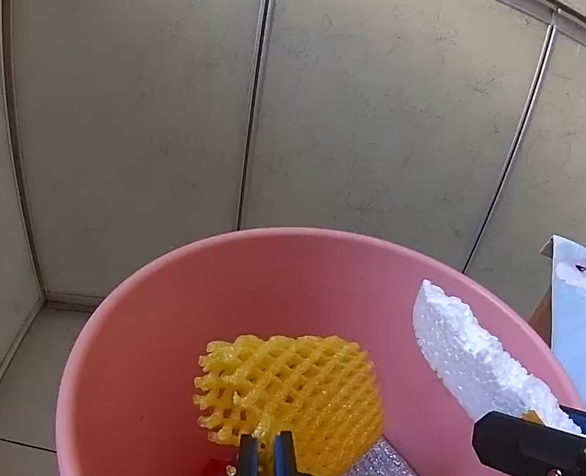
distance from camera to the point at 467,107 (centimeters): 57.8
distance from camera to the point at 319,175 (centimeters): 64.1
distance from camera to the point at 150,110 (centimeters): 58.1
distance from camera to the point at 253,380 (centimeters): 12.1
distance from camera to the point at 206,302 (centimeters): 21.7
